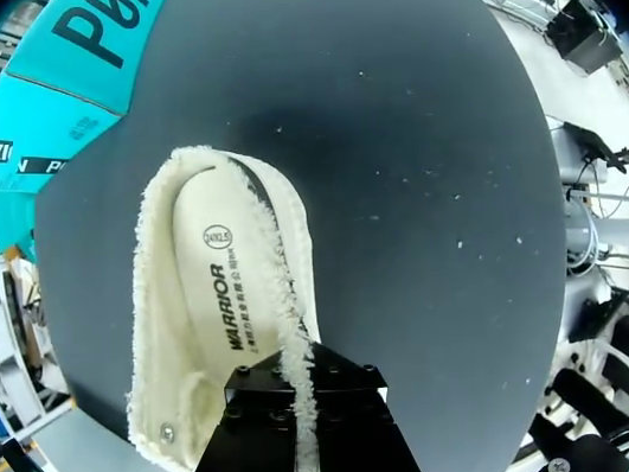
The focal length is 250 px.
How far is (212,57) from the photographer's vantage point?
0.161 metres

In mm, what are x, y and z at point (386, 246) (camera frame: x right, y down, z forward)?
(43, 6, 145)

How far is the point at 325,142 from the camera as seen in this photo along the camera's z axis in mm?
150

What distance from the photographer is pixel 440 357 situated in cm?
14.0

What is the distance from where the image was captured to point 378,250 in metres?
0.146

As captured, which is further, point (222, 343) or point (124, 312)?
point (124, 312)

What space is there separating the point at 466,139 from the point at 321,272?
0.132 m

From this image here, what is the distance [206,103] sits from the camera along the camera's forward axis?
0.161 meters

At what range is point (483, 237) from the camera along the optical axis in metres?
0.137

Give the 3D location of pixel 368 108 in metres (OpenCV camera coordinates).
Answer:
(0.036, -0.083, 0.146)

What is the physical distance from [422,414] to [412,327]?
3.05 inches

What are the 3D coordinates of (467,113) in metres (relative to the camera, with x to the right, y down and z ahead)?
(0.107, -0.088, 0.137)

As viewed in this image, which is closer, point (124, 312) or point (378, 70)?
point (378, 70)

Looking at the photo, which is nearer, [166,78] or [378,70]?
[378,70]

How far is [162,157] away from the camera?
0.166 meters

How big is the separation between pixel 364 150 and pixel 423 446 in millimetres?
235

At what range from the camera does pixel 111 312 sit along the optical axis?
0.582 feet

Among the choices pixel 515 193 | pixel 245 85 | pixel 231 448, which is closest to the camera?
pixel 231 448

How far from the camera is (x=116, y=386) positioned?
7.18 inches

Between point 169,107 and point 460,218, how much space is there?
0.235 meters

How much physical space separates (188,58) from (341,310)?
246mm

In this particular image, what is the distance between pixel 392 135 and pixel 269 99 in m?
0.086

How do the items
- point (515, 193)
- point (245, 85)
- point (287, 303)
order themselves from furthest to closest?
point (245, 85), point (515, 193), point (287, 303)
